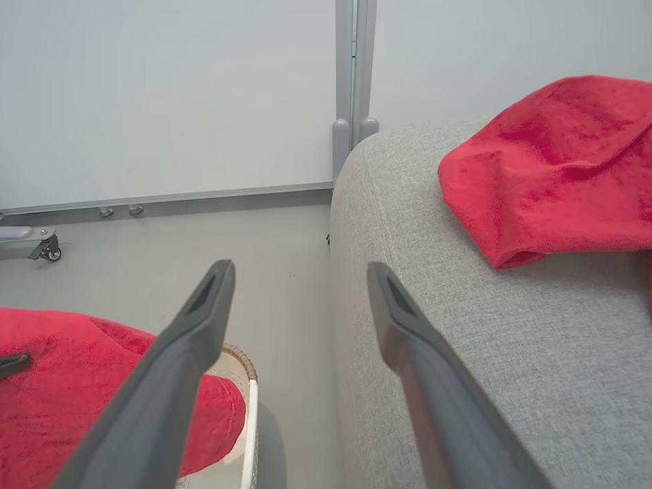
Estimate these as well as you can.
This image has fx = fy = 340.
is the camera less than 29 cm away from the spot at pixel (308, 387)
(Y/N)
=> N
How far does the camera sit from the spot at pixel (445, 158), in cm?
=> 29.1 cm
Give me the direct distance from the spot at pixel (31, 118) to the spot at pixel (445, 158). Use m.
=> 0.897 m
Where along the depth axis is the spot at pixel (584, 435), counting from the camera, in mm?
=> 162 mm
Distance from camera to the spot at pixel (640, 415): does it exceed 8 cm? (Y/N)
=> Y
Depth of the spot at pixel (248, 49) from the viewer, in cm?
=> 65.5 cm
